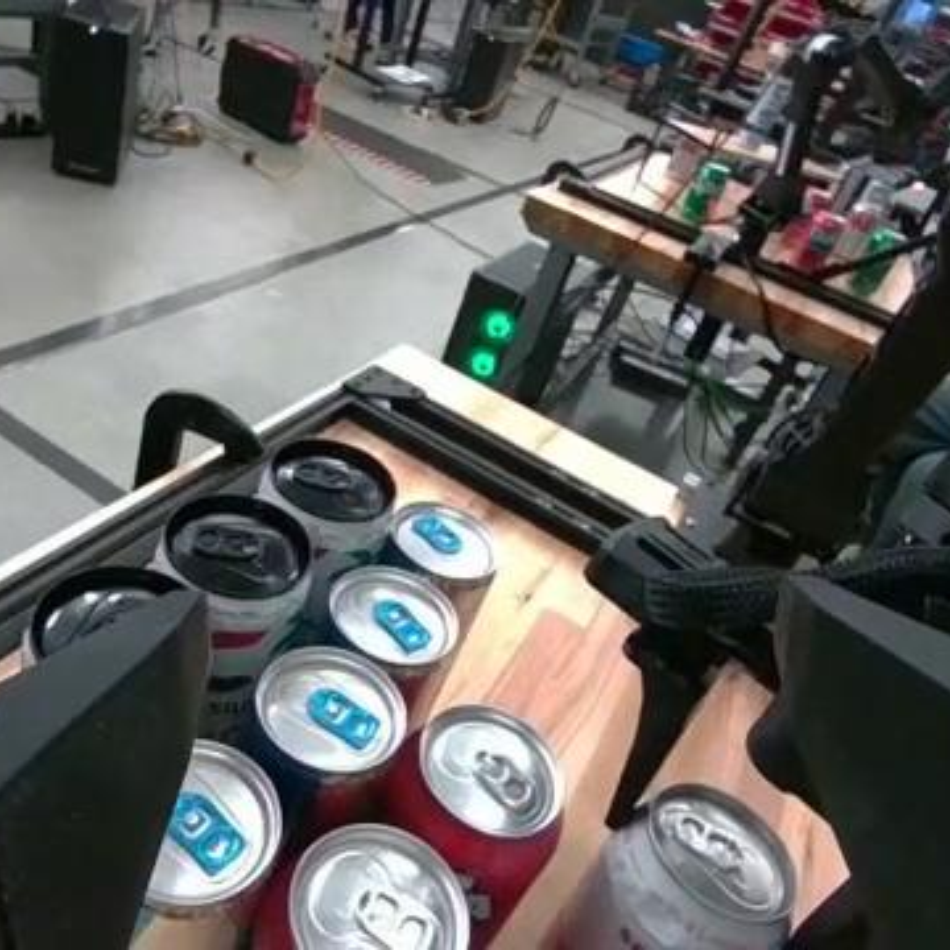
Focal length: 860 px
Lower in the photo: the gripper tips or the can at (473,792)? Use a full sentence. The can at (473,792) is lower in the photo.
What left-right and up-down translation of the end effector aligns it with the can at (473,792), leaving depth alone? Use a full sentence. For the TCP to aim directly at the can at (473,792), the required in-plane correction is 2 cm right and 14 cm down.
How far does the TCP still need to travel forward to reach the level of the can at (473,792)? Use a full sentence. Ignoring sideways offset, the can at (473,792) is ahead of the fingertips along the gripper's axis by 14 cm.
